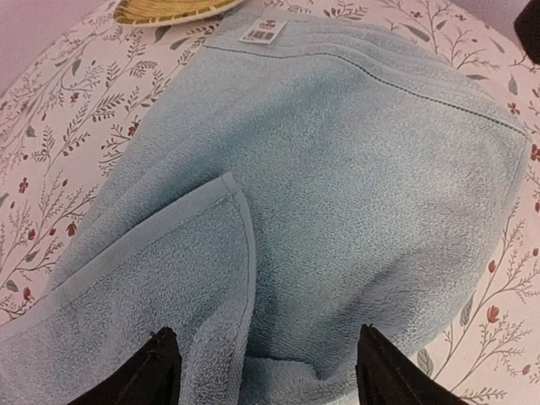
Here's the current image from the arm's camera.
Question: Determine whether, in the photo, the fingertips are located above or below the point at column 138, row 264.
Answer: below

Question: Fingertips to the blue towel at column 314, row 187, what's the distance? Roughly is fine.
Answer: 11 centimetres

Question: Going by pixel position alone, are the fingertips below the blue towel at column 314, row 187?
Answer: yes

